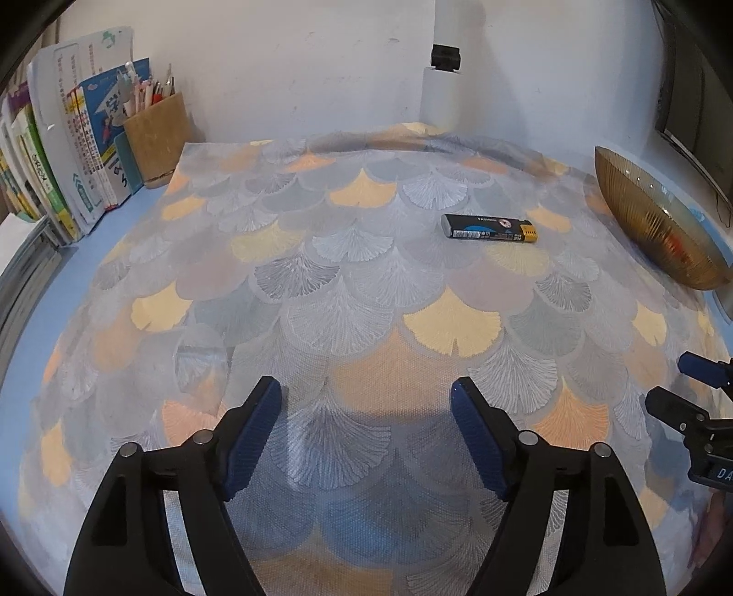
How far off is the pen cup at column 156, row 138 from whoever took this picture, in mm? The depth is 243 millimeters.
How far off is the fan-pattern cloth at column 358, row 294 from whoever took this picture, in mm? The depth is 161 millimeters.
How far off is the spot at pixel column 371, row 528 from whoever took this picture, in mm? The depth is 85 millimeters.
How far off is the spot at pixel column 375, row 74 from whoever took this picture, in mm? The depth is 274 millimeters.
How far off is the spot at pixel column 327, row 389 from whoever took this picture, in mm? The depth is 125 millimeters.
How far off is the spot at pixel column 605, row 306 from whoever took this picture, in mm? The depth is 156 millimeters.
